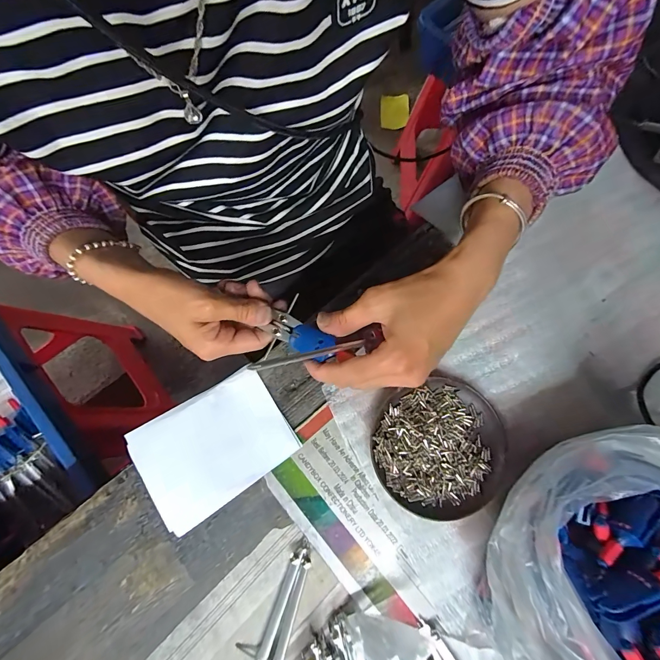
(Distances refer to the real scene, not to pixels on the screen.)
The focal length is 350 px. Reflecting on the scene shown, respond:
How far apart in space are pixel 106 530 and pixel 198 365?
0.66 metres

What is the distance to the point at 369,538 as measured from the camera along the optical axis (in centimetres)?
30.3

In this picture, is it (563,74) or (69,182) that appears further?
(69,182)

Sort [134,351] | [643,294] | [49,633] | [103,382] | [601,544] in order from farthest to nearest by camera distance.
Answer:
[103,382] → [134,351] → [643,294] → [49,633] → [601,544]

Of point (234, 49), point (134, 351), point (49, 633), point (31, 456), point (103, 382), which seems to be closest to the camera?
point (234, 49)

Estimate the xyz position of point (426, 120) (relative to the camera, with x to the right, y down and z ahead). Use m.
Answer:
(0.269, -0.582, 0.968)

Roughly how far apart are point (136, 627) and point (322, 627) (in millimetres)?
152

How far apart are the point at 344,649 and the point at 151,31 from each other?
17.04 inches

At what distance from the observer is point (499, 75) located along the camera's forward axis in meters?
0.26

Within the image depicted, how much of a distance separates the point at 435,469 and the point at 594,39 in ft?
1.10

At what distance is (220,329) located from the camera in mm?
278

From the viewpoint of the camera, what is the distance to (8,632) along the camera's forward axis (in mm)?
273

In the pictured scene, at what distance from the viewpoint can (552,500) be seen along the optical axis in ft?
0.76

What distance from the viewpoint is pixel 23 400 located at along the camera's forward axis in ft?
1.27

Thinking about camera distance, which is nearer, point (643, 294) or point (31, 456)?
point (643, 294)

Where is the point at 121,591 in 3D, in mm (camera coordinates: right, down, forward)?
(-173, 218, 285)

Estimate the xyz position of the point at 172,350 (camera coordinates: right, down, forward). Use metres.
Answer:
(-0.432, 0.057, 0.943)

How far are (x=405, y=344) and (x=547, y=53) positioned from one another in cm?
21.8

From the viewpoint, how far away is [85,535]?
29.1 cm

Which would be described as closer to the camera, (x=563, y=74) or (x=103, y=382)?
(x=563, y=74)

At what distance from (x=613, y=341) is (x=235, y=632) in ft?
1.42

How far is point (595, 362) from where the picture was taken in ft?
1.11

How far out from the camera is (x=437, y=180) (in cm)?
72.3
